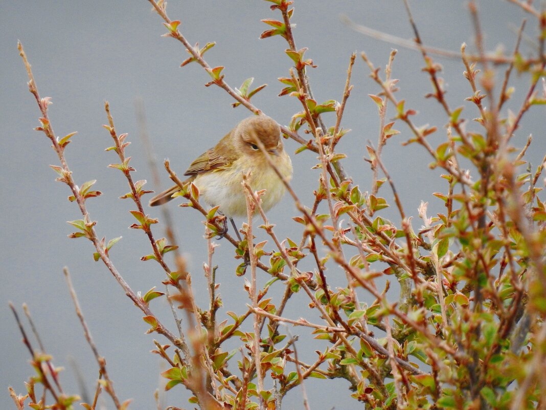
(1) Checking: how far is pixel (478, 269) from my camera right now, in cm? Roughly is fine.
Solution: about 34 centimetres
(2) Distance of the small brown bird seen at (235, 164) from the lens, in cm? Roughly is fine.
Solution: about 61 centimetres
(3) Next: pixel (232, 177) or pixel (511, 340), which is closer to the camera?
Solution: pixel (511, 340)
(4) Let me check the distance from pixel (232, 177) to pixel (511, 340). Answer in cm. Roughly is fine.
Solution: about 29 centimetres
(5) I want to know how far the small brown bird seen at (235, 164) is from pixel (478, 269). Answer in cm. Roughly is fine.
Solution: about 30 centimetres
(6) Can you tell how far pixel (208, 181) is from the camera, in cm? Roughly is fine.
Solution: about 62 centimetres
